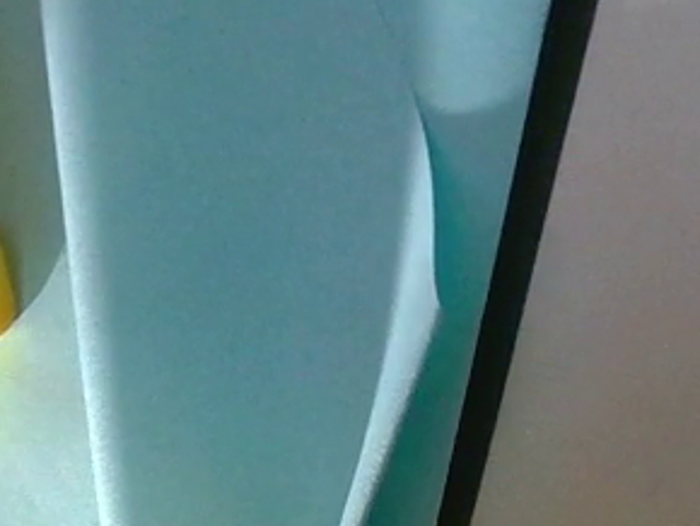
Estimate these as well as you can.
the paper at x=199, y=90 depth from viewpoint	9.9 centimetres
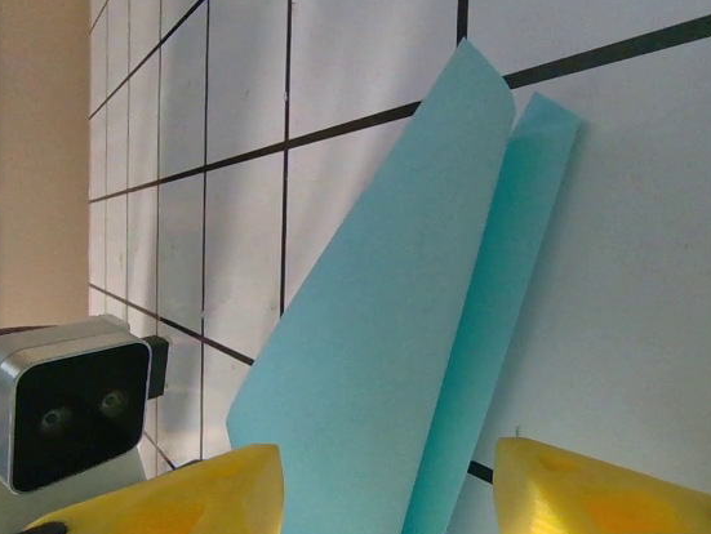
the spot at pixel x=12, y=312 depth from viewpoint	63.5 centimetres
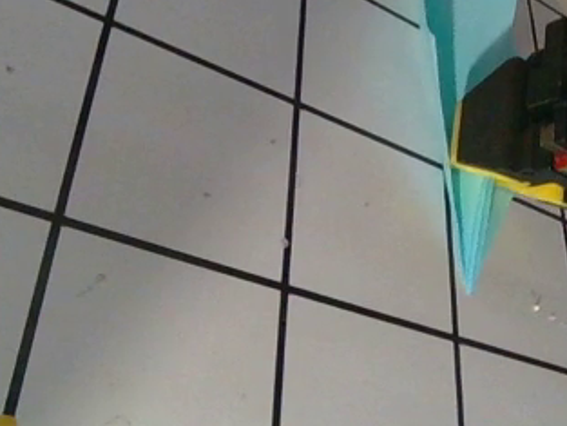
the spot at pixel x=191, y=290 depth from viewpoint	28.6 centimetres
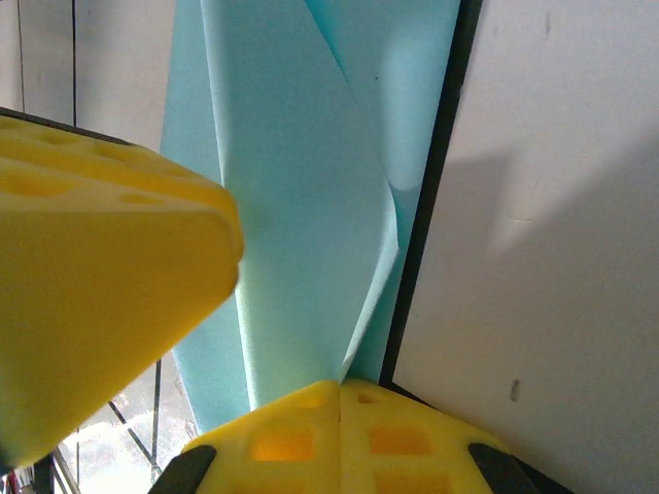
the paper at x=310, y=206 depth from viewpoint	9.1 centimetres
